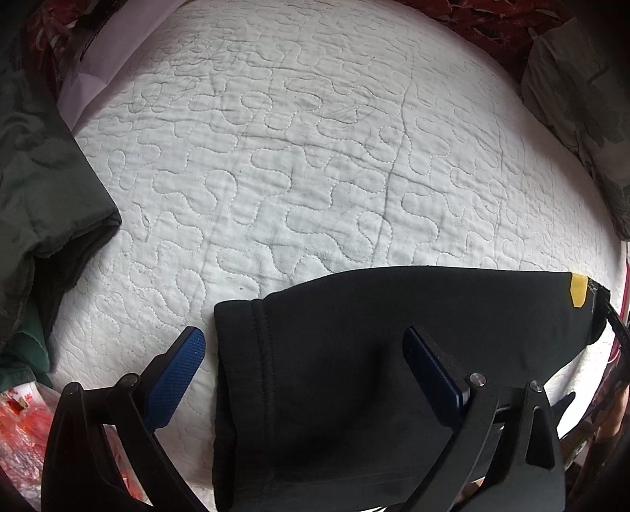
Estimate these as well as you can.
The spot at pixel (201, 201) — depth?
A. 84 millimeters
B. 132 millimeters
B.
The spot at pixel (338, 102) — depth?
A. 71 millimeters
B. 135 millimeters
B.
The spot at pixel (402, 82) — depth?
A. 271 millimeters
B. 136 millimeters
B.
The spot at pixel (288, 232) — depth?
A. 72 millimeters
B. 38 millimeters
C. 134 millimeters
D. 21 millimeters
C.
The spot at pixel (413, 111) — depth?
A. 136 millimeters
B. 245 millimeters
A.
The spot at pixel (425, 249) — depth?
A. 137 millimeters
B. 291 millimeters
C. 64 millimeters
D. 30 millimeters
A.
